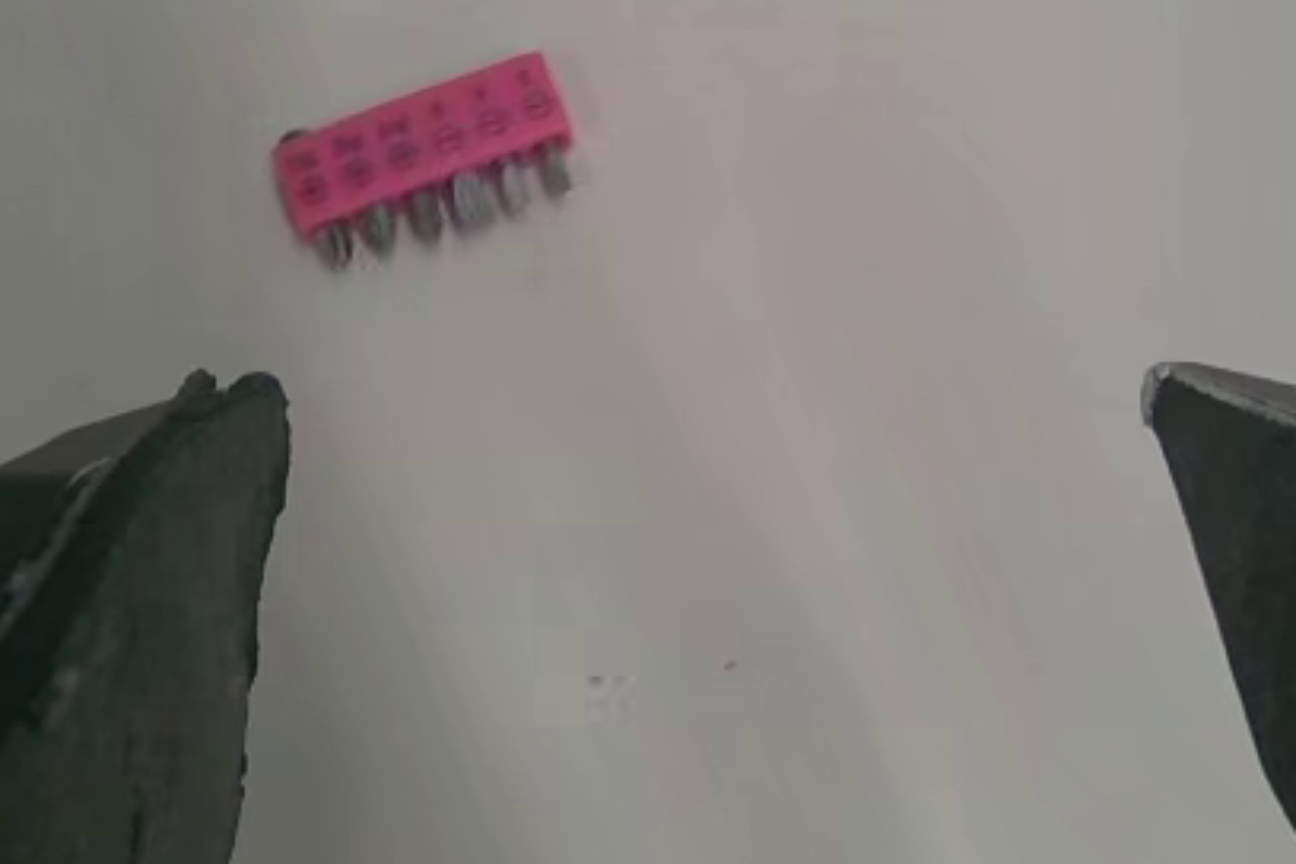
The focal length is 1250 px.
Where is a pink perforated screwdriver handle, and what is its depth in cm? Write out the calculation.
Position in the image: (497, 112)
Edge pixels: (281, 192), (560, 96)
Size in pixels = sqrt((560 - 281)^2 + (192 - 96)^2) = 295 px
Real size ≈ 4.6 cm
Depth = focal length * real size / size in pixels = 1250 * 4.6 / 295 = 19.5 cm
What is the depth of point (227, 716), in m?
0.083
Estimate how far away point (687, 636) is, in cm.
17.8
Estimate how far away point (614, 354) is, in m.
0.192
